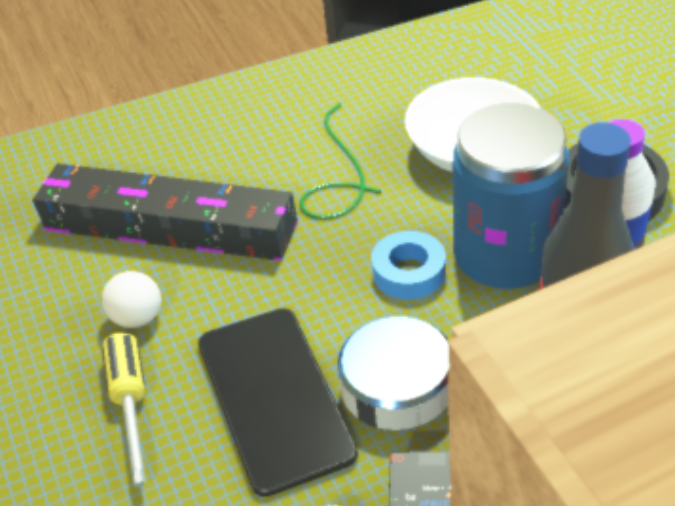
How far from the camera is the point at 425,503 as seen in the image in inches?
24.71

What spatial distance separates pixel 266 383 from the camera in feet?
2.456

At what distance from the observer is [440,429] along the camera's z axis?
0.714 m

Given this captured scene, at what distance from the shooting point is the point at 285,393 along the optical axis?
74.1 centimetres

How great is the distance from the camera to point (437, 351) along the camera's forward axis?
0.720 m

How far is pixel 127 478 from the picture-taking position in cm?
71.2

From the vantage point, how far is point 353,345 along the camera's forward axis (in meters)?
0.732

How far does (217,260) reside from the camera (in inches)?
33.75

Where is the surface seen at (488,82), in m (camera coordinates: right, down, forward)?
(0.141, -0.159, 0.941)

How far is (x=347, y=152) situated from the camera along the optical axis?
0.938 m
